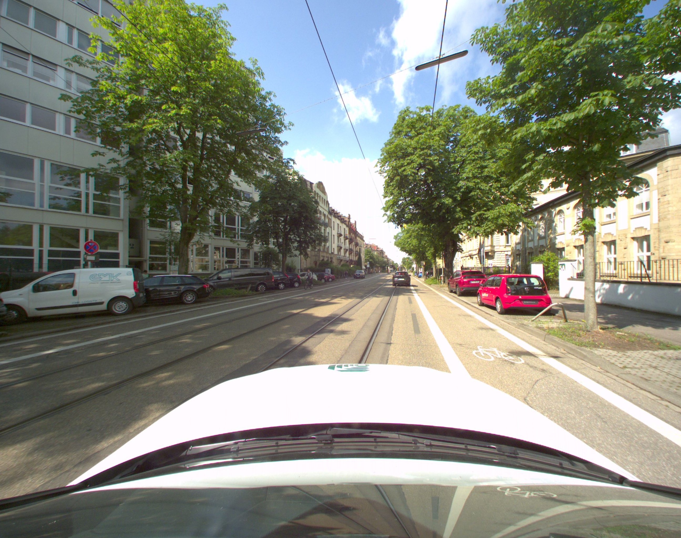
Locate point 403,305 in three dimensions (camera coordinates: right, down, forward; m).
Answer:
(2.55, 1.62, 11.13)

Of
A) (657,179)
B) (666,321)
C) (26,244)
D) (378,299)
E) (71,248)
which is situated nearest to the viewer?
(666,321)

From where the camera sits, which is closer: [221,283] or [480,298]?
[480,298]

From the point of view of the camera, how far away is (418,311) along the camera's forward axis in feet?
31.2

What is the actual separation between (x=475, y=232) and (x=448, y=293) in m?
4.94

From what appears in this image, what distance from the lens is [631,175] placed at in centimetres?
564

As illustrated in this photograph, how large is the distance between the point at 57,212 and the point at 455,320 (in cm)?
2233

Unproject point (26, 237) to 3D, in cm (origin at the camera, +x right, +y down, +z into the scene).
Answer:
(-2128, -197, 1702)

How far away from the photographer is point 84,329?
6.98 meters

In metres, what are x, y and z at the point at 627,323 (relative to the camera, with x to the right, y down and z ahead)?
(7.63, 1.49, 6.88)

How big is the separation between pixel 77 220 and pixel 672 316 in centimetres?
2778

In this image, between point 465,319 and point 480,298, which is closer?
point 465,319

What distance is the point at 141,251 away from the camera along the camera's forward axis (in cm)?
2148

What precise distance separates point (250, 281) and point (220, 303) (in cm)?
538

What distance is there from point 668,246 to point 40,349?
25.5m

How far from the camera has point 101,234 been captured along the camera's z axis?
19804 millimetres

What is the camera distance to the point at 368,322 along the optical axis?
24.2ft

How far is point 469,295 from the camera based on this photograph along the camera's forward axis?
1582 centimetres

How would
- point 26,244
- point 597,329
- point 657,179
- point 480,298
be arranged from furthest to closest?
point 26,244, point 657,179, point 480,298, point 597,329

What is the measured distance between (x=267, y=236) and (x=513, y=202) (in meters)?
23.0

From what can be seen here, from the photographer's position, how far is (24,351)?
16.2 feet

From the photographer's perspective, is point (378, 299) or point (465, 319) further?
point (378, 299)

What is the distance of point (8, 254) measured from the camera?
1378 cm
